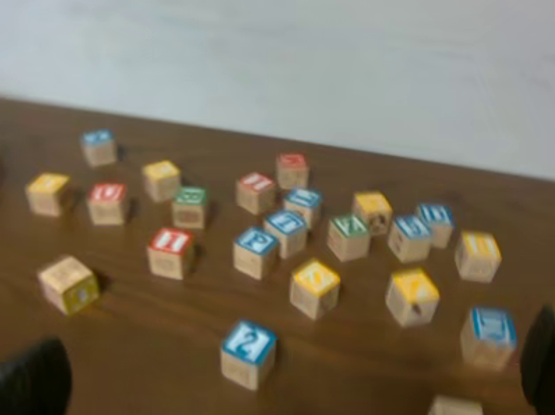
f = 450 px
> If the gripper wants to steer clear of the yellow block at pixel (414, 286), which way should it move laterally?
left
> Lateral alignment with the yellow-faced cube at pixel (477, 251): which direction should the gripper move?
right
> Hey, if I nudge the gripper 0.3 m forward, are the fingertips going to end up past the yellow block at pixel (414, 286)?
yes
